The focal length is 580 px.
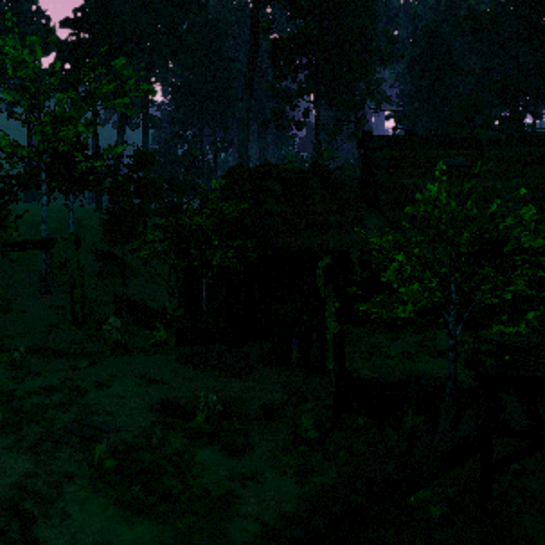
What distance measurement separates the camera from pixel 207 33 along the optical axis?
2635 inches

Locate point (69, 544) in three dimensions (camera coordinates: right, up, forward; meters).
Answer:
(-3.14, -4.08, 9.08)

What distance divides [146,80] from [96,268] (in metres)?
32.2

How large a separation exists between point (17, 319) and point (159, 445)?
14.4 metres

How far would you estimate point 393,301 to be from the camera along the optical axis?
34.5 ft

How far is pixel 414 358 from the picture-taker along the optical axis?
18.4 m

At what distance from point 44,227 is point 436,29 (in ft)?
170

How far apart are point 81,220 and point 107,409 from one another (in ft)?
132

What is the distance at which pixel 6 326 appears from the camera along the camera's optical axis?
22.2 metres

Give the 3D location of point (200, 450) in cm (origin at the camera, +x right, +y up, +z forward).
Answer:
(-149, -346, 1186)

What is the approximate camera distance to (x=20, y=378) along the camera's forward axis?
15894 millimetres

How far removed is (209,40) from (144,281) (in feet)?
132

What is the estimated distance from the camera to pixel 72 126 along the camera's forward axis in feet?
80.7

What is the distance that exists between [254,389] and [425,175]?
48.7ft

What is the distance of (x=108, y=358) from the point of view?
60.9ft

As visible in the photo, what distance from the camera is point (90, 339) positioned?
21.0 m

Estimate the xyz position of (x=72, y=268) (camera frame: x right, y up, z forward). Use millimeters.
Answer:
(-8201, 201, 22947)

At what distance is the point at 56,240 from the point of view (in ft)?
73.0
